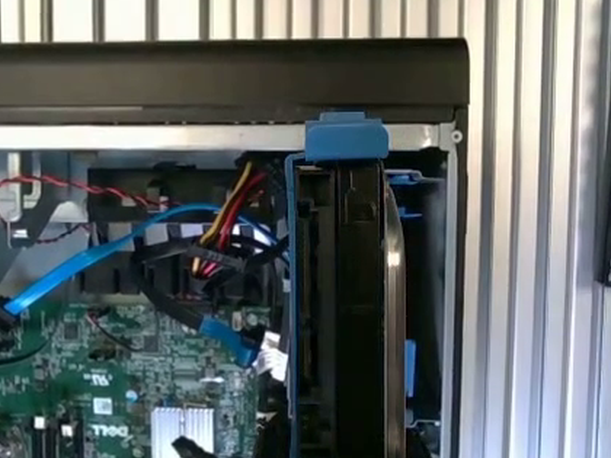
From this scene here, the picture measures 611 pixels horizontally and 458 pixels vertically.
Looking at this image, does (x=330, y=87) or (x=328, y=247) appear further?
(x=330, y=87)

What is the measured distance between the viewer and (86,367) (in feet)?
1.341

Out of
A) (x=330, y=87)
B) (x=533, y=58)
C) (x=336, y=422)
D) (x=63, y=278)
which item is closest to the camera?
(x=336, y=422)

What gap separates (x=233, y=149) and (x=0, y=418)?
0.311 meters

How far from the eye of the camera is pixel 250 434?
1.337ft

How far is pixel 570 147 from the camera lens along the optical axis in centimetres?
40.9

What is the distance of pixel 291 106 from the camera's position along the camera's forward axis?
24.2 centimetres

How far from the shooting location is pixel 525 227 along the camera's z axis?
41.3 cm

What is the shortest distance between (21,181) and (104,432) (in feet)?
0.757

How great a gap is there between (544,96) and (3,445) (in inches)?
18.06

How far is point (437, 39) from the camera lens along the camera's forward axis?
0.244 m

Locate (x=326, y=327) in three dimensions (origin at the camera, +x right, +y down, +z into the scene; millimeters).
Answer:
(4, 20, 117)

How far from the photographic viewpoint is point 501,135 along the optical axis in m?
0.410

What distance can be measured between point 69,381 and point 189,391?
89 millimetres

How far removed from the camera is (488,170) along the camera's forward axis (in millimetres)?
412

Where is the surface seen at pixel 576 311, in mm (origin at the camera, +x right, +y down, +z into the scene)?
(196, 60, 415)

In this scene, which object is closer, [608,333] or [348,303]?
[348,303]
